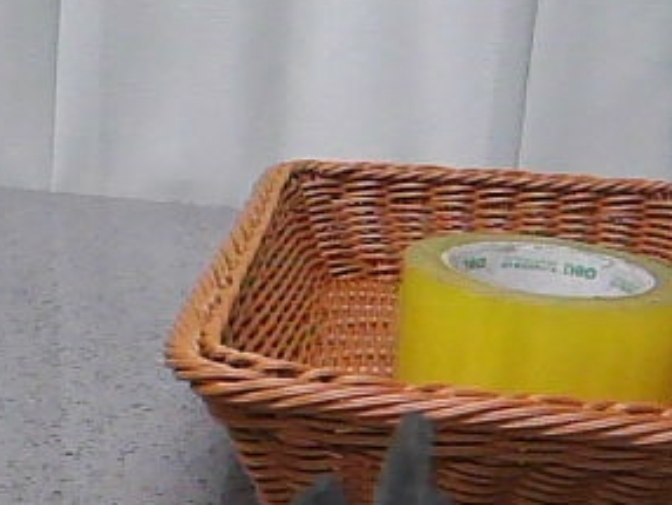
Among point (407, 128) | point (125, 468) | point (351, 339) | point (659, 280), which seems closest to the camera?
point (125, 468)

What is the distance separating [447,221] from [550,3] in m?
0.213

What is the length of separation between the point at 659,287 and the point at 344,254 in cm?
21.5

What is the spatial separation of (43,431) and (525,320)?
6.99 inches

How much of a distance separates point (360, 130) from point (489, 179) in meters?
0.195

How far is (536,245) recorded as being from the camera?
0.478 meters

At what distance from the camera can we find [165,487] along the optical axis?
38.1 centimetres

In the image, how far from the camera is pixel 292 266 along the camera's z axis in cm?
52.5

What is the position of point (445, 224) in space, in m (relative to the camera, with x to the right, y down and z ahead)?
(0.058, -0.015, 0.607)

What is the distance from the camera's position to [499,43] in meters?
0.756

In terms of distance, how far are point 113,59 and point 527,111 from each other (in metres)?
0.278

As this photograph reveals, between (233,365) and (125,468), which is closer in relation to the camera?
(233,365)

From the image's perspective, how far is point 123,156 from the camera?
31.60 inches

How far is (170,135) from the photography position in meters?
0.797

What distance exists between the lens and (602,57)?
0.753 metres

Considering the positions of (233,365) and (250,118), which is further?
(250,118)

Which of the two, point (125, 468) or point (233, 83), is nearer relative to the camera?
point (125, 468)

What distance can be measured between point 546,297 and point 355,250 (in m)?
0.217

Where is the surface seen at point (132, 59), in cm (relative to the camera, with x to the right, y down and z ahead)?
(-13.5, -12.8, 78.4)

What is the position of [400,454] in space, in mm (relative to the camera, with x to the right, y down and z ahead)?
(7, 22, 126)

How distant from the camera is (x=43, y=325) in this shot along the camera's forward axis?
537 millimetres

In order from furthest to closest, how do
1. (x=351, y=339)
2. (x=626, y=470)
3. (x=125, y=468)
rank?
(x=351, y=339), (x=125, y=468), (x=626, y=470)

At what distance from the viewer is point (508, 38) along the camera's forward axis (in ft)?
2.474
